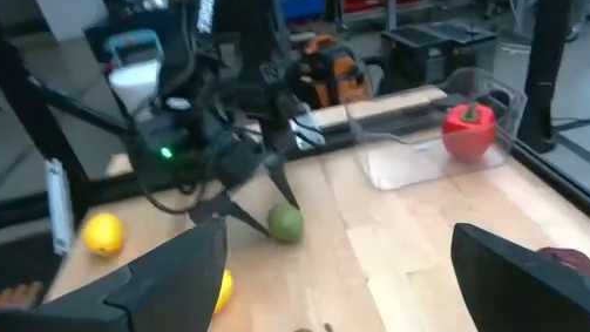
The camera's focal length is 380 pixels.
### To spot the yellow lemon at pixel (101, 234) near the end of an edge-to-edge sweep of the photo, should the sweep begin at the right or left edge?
right

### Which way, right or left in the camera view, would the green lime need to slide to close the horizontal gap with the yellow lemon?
left

